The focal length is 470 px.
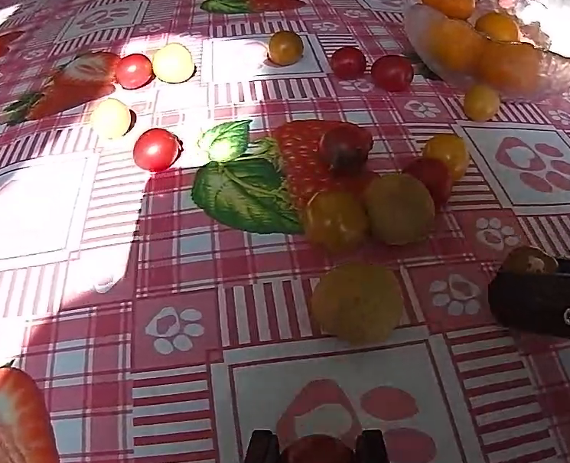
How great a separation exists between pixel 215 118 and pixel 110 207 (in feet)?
0.244

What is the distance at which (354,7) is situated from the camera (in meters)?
0.359

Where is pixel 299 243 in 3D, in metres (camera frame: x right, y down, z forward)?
(0.005, 0.005, 0.175)

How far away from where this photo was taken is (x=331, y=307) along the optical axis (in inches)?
5.34

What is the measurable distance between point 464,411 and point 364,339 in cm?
3.9

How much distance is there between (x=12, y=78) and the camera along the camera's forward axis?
296 millimetres

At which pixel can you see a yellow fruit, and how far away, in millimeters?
(357,302), 134 millimeters

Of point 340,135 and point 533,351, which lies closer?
point 533,351

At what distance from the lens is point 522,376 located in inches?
5.31

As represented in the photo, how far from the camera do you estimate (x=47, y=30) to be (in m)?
0.361

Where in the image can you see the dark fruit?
[529, 260]

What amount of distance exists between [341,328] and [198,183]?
0.097 meters

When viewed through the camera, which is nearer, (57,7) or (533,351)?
(533,351)

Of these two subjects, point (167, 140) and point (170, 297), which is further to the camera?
point (167, 140)

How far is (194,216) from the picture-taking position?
18.5cm

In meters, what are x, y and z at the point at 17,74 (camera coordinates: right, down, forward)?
(-0.197, -0.125, 0.299)

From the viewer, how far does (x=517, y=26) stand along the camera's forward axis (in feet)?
0.925

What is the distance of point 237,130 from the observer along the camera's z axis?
0.226m

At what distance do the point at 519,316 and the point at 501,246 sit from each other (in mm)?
47
